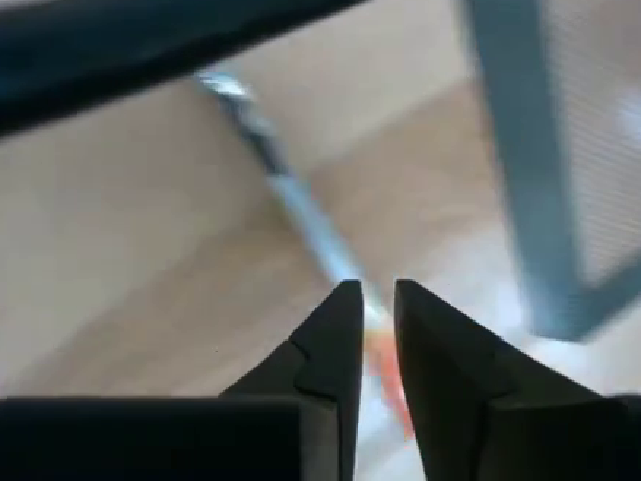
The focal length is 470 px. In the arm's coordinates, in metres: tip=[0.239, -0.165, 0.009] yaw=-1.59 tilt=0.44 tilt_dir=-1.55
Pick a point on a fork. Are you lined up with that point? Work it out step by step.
Fork: pixel (289, 198)
Going straight down, the gripper lands at: (346, 274)
Offset right in the image ~ -0.015 m
Offset up in the image ~ 0.023 m
Image right, in the arm's axes = (cos(yaw), sin(yaw)) = (cos(-1.59), sin(-1.59)) = (-0.019, -1.000)
Image up, in the arm's axes = (-sin(yaw), cos(yaw)) = (1.000, -0.019)
Move = offset right * image right + offset up * image up = -0.015 * (-0.019, -1.000) + 0.023 * (1.000, -0.019) = (0.023, 0.015) m
New position = tip + move = (0.239, -0.165) + (0.023, 0.015) = (0.262, -0.150) m
Distance to move = sqrt(0.023**2 + 0.015**2) = 0.027 m
Lined up (within 0.02 m)? 0.027 >= 0.02, so no
